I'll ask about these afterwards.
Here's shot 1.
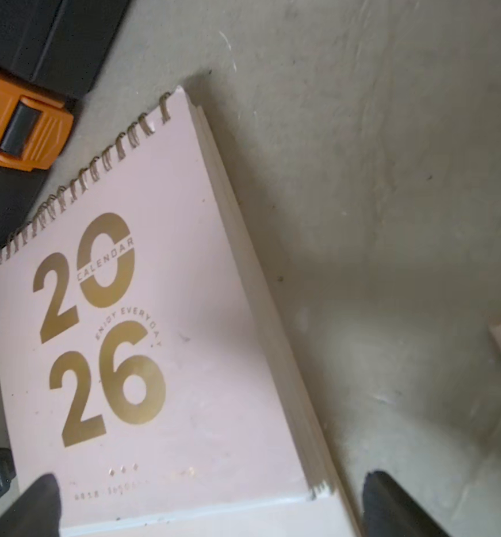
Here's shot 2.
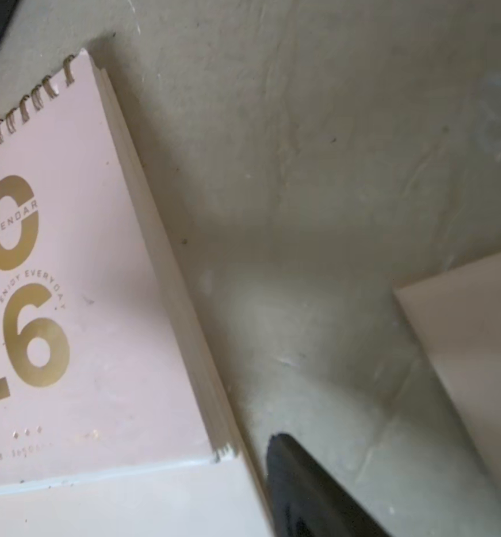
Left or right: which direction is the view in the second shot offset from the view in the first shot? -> right
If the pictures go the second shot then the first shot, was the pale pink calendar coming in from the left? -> yes
